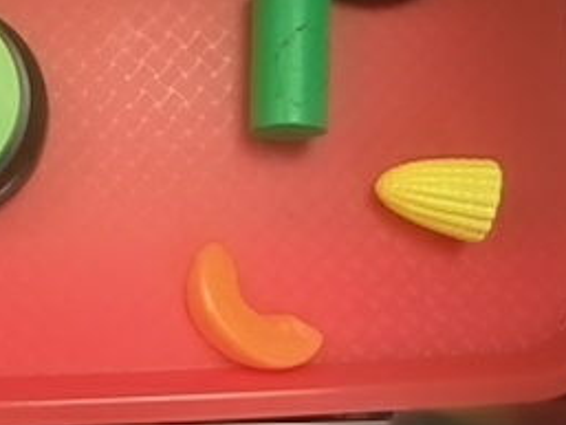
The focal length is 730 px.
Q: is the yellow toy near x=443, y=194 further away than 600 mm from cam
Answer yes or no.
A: No.
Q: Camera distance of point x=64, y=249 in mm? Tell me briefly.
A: 280 mm from the camera.
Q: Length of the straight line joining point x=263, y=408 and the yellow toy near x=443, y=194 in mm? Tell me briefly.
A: approx 106 mm
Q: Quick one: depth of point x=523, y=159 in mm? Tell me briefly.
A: About 332 mm from the camera.
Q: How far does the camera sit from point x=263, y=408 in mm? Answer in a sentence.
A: The camera is 283 mm from point x=263, y=408.
